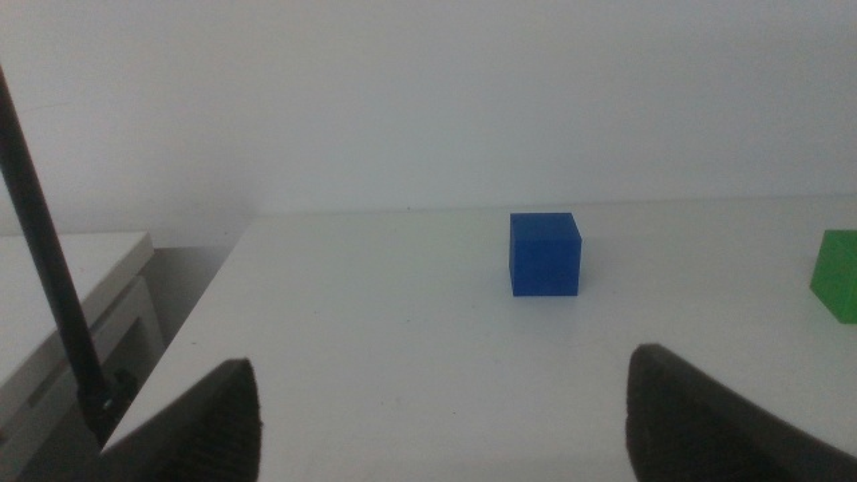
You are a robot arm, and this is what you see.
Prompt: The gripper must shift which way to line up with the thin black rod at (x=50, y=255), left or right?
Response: left

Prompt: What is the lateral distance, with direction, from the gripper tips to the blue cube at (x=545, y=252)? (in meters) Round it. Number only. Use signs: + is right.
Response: +0.09

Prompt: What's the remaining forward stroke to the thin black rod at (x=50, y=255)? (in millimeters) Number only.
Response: 309

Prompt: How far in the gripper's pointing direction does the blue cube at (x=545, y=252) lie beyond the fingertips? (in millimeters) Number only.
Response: 327

